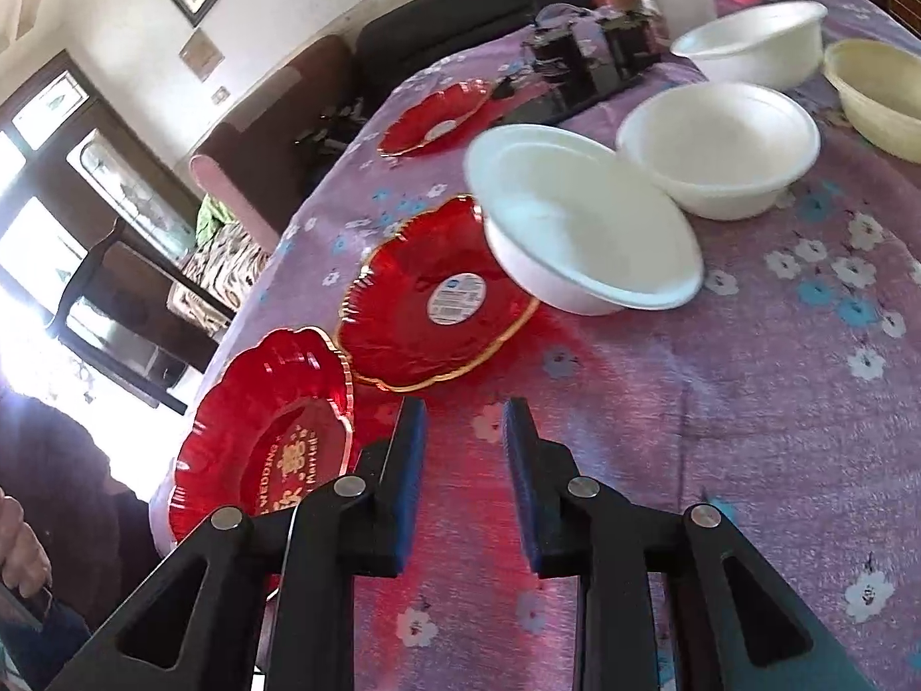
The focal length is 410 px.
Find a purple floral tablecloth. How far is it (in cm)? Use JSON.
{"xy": [799, 375], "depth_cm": 13.9}
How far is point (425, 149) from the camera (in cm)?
46.3
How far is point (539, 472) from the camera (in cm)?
8.4
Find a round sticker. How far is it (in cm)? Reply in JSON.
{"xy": [434, 302], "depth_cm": 29.4}
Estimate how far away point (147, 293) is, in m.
0.831
